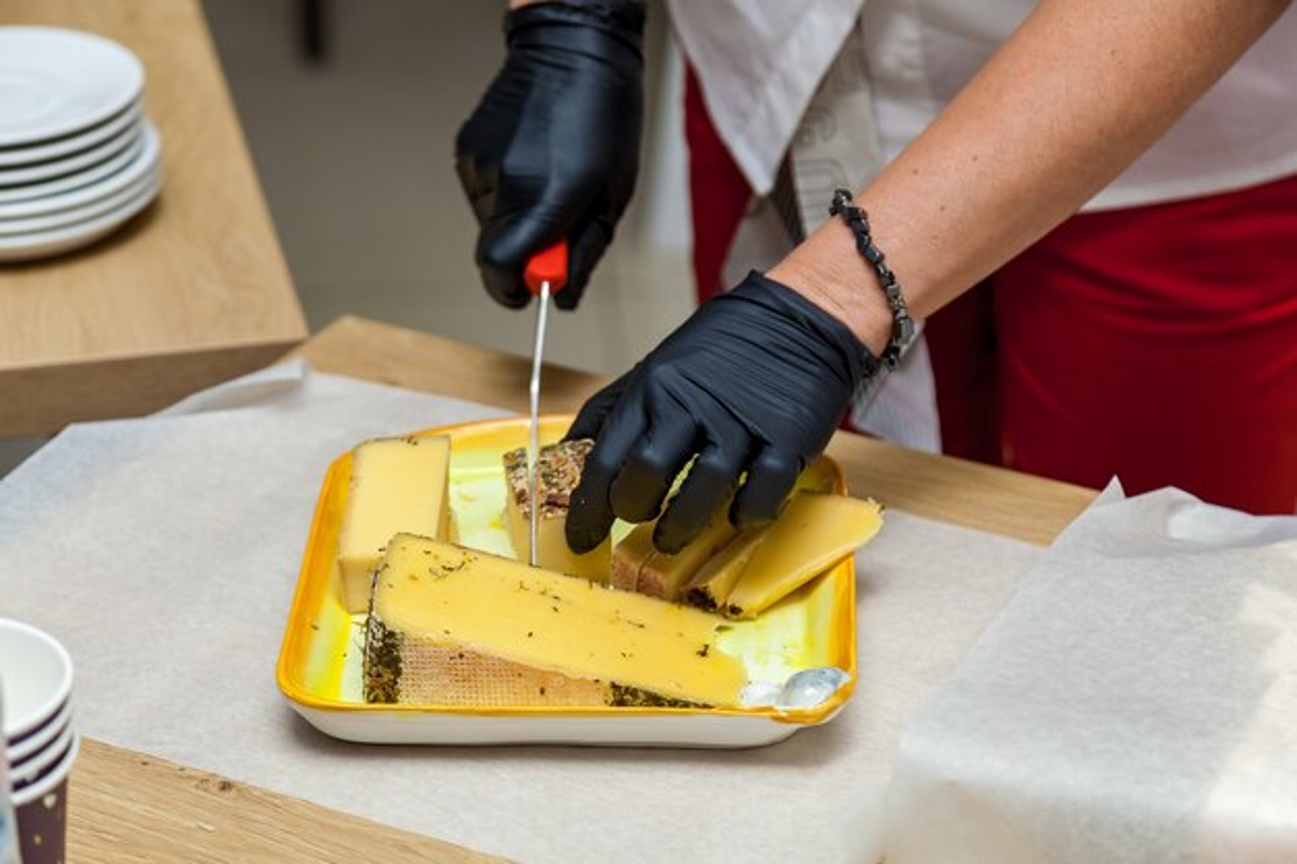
Measured across, the black glove located at column 717, row 417 comes to 0.09 metres.
Measured across, the cheese slice located at column 535, row 630 comes to 0.05 metres.
Along its longest axis, the beaded bracelet measures 0.08 metres.
